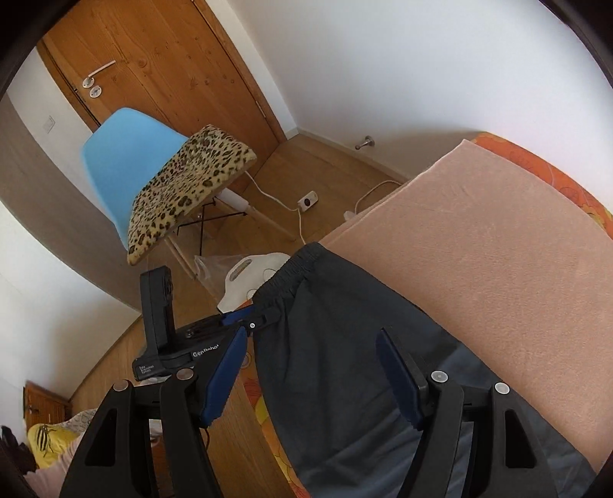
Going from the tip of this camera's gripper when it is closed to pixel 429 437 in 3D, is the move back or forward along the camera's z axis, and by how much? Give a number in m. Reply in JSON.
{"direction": "back", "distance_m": 0.083}

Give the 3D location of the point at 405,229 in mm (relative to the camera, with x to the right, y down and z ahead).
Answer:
(127, -47, 293)

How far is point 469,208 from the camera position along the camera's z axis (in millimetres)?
266

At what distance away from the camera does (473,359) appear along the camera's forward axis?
168 mm

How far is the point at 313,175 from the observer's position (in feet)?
3.396

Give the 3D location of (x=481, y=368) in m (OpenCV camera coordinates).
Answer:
(0.160, 0.095, 0.160)

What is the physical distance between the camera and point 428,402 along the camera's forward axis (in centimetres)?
6.3

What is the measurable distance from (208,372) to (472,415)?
0.098m

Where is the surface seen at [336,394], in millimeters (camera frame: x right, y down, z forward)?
(27, 127, 208)

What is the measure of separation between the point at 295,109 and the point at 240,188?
21.39 inches

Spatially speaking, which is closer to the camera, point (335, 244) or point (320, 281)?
point (320, 281)

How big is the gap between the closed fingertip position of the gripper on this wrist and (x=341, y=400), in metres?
0.125

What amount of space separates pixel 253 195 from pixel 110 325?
108.7 cm

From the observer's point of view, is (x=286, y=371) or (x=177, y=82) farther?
(x=177, y=82)

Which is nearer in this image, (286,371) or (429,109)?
(286,371)

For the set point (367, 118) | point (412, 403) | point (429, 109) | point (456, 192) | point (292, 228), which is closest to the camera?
point (412, 403)

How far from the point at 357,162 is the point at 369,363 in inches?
37.80

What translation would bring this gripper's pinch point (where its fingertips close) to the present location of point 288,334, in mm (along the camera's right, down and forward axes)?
(-24, 40, 127)

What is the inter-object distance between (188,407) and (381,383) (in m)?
0.192

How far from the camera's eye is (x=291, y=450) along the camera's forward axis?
0.184m

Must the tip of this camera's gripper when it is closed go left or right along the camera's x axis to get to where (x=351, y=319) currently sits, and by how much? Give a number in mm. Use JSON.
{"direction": "right", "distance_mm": 43}

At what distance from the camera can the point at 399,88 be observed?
449 millimetres

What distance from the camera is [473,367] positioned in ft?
0.539

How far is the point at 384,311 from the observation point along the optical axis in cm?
23.0

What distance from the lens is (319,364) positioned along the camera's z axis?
8.99 inches

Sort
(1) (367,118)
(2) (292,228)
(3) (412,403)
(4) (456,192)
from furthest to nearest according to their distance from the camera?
1. (2) (292,228)
2. (1) (367,118)
3. (4) (456,192)
4. (3) (412,403)

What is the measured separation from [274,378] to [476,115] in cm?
58.3
